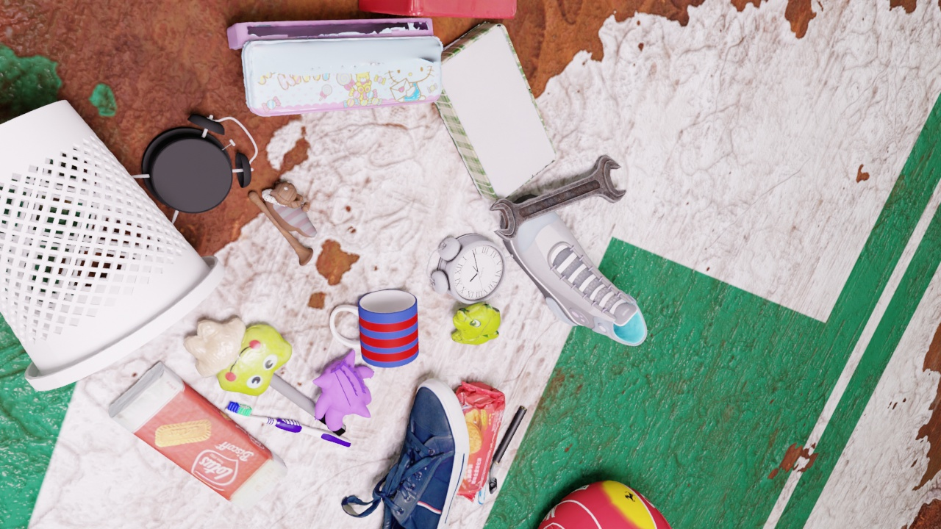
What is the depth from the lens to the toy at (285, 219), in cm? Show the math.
Edge pixels: (251, 190), (307, 263)
True size parallel to the image plane ≈ 10.5 cm
Apparent size = sqrt((307 - 251)^2 + (263 - 190)^2) = 92 px
Focal length ≈ 670 px
Distance = focal length * true size / apparent size = 670 * 10.5 / 92 = 76.5 cm
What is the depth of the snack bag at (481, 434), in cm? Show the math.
Edge pixels: (471, 381), (473, 500)
True size parallel to the image plane ≈ 17.6 cm
Apparent size = sqrt((473 - 471)^2 + (500 - 381)^2) = 119 px
Distance = focal length * true size / apparent size = 670 * 17.6 / 119 = 99.1 cm
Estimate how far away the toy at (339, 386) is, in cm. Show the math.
Edge pixels: (336, 359), (336, 432)
True size parallel to the image plane ≈ 9.5 cm
Apparent size = 432 - 359 = 73 px
Distance = focal length * true size / apparent size = 670 * 9.5 / 73 = 87.2 cm
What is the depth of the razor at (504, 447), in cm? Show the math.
Edge pixels: (521, 405), (488, 490)
True size parallel to the image plane ≈ 14.5 cm
Apparent size = sqrt((521 - 488)^2 + (490 - 405)^2) = 91 px
Distance = focal length * true size / apparent size = 670 * 14.5 / 91 = 106.8 cm
